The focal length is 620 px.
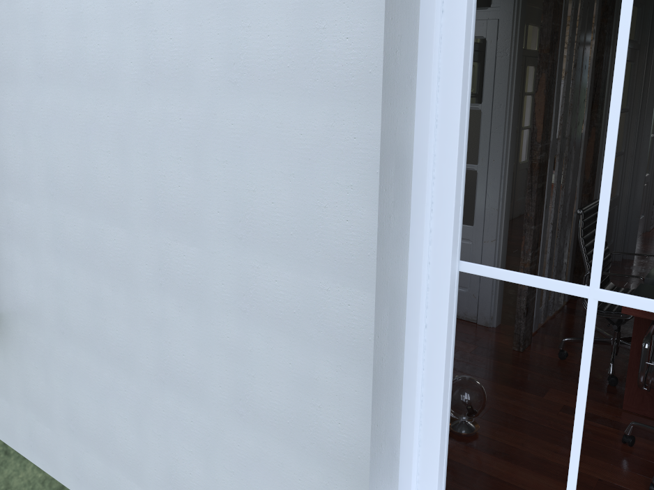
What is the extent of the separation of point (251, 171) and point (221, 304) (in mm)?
448

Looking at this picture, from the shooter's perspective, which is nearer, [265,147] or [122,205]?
[265,147]

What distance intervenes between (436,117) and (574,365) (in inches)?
128

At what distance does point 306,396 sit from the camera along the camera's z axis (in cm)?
178

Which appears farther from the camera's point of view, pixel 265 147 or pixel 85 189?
pixel 85 189

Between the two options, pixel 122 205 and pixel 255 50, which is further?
pixel 122 205

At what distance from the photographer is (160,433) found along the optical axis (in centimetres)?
227

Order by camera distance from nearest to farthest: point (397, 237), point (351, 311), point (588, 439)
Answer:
1. point (397, 237)
2. point (351, 311)
3. point (588, 439)

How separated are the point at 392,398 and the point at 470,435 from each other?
6.64 feet

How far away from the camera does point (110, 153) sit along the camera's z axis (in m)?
2.12

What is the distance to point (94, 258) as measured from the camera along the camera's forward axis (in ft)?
7.59

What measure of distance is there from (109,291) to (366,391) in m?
1.14

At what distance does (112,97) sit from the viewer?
2.05 metres

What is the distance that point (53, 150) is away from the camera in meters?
2.34

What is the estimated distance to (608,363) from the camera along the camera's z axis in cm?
402

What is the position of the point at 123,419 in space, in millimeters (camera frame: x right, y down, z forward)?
(-776, 664, 2407)

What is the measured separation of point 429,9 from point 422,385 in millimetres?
793

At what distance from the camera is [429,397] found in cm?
137

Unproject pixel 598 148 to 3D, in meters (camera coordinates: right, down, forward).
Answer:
(2.20, -0.78, 4.93)

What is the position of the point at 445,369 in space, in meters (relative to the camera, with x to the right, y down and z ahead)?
(0.25, 0.27, 1.33)

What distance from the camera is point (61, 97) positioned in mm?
2240

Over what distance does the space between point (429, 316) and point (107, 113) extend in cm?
136

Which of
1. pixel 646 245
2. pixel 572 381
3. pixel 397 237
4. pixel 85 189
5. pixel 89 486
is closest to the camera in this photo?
pixel 397 237
